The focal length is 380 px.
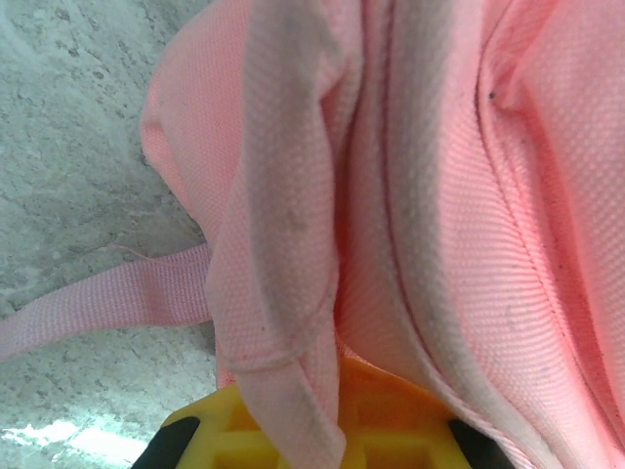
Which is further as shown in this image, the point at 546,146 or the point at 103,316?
the point at 103,316

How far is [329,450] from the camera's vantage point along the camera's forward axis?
54mm

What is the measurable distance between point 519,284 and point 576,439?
0.116 ft

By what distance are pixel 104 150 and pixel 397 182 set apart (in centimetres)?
10.1

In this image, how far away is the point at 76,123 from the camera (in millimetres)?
112

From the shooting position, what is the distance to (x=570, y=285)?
2.68 inches

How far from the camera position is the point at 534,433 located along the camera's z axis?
66 millimetres

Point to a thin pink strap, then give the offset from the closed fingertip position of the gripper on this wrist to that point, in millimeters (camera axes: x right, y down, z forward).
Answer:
(108, 304), offset (-64, -14, 22)

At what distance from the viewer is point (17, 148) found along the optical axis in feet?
0.347

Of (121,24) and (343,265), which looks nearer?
(343,265)

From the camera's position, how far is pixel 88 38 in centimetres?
11.3

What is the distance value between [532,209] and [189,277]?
0.101m

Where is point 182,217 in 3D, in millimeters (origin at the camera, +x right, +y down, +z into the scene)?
(-45, -6, 129)

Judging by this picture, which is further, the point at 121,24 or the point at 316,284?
the point at 121,24

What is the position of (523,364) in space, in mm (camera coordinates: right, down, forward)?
(34, 21, 62)

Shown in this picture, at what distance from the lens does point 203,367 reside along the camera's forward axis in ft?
0.441

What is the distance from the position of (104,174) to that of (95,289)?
0.035 meters

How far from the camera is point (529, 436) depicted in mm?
65
